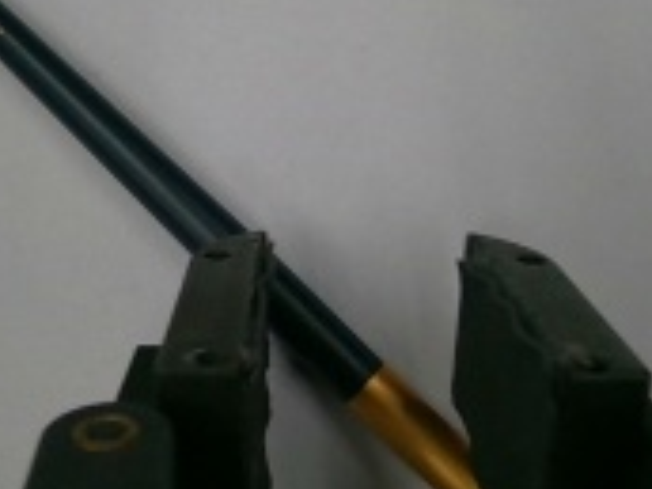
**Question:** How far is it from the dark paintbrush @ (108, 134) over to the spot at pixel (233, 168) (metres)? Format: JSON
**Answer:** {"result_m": 0.018}

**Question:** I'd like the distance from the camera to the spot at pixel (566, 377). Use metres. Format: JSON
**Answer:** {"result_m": 0.069}

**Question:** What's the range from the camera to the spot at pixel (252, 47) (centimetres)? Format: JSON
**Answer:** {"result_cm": 12.2}

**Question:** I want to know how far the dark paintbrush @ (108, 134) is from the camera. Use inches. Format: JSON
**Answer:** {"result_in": 4.5}

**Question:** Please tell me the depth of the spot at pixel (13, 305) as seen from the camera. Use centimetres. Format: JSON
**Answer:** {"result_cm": 11.6}

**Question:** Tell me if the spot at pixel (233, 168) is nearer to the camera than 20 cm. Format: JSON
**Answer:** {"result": true}

